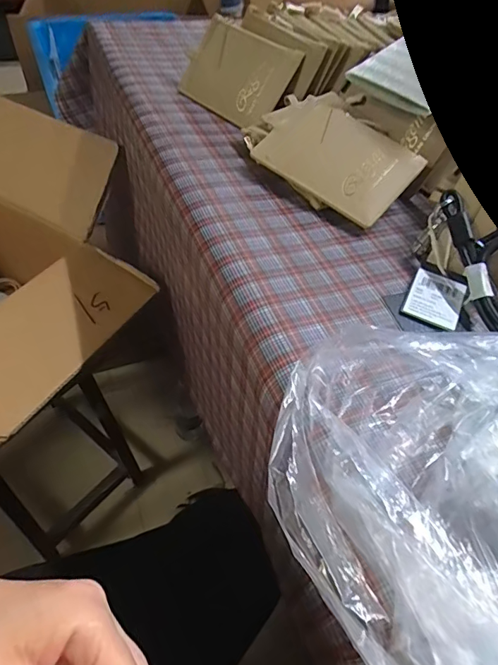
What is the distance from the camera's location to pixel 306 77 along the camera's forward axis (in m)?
0.39

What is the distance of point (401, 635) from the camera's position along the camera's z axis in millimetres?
149

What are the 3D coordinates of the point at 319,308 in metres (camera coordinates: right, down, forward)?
(0.041, -0.014, 0.261)

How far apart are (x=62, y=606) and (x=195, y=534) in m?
0.43

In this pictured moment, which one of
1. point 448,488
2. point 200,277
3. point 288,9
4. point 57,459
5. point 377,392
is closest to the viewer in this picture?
point 448,488

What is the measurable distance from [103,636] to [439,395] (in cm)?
18.7

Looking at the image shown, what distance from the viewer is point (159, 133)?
38.0cm

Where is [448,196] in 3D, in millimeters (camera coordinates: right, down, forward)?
(127, -86, 283)

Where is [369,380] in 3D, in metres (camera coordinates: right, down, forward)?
(0.062, 0.025, 0.229)

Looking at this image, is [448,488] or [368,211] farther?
[368,211]

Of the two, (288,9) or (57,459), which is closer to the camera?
(288,9)

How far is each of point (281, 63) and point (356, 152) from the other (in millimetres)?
128

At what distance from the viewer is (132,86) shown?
0.44 meters

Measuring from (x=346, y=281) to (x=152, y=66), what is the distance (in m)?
0.35

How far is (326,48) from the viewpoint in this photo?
0.37m

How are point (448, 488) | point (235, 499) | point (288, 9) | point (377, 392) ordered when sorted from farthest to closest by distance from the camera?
1. point (235, 499)
2. point (288, 9)
3. point (377, 392)
4. point (448, 488)

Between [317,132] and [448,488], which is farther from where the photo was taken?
[317,132]

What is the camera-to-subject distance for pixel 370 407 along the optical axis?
21.8 centimetres

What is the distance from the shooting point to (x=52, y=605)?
0.611 feet

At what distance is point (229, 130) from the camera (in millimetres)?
400

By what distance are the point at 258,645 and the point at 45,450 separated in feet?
2.08

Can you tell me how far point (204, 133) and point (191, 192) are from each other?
100mm

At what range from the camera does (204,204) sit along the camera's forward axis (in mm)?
317
